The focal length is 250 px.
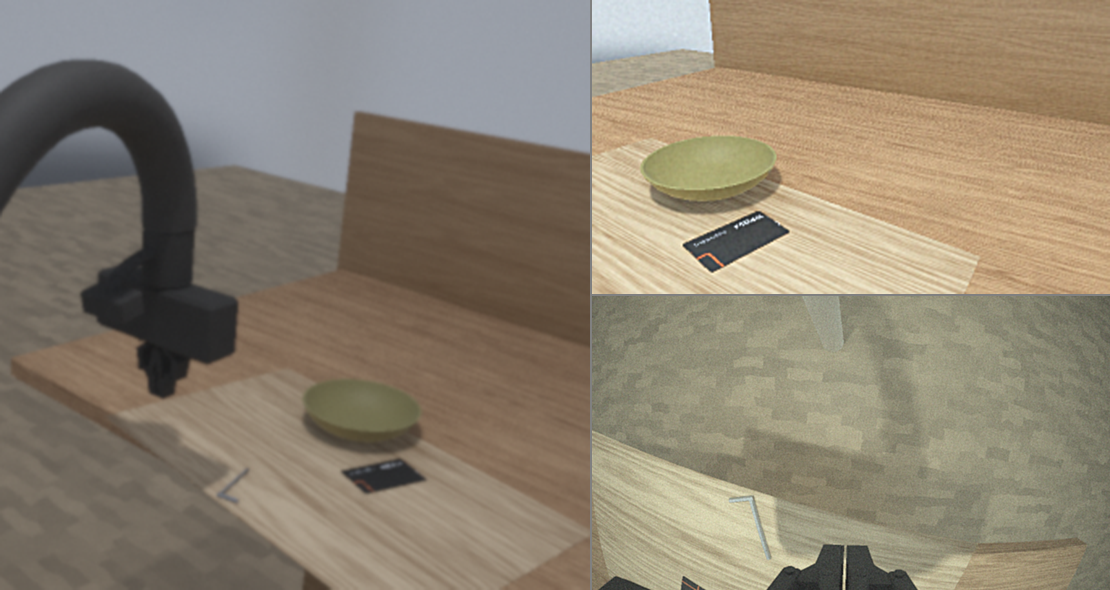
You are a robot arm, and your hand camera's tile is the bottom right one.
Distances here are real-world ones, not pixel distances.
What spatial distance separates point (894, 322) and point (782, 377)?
0.546 m

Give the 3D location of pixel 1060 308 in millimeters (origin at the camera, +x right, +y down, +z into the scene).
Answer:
(1272, -836, 947)

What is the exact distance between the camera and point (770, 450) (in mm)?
1048

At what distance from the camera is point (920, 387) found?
3.335ft

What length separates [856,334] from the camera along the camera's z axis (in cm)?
99.0

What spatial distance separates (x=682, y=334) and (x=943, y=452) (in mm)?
1423

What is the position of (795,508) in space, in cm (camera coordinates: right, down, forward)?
(-4.9, 5.7, 20.5)

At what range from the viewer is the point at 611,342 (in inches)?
37.80

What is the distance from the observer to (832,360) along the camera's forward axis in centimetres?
100.3

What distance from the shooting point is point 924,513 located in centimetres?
108.3

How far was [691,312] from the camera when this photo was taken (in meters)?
0.962

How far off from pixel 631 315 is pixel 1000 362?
212.7cm

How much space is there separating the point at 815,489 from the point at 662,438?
884mm

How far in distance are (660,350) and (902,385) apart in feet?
4.158

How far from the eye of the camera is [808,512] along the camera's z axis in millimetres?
206

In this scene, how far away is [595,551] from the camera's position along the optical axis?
22.0 centimetres

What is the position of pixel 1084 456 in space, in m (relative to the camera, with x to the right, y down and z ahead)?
(1.471, 0.046, 1.051)

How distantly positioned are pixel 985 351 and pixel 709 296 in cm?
138.5
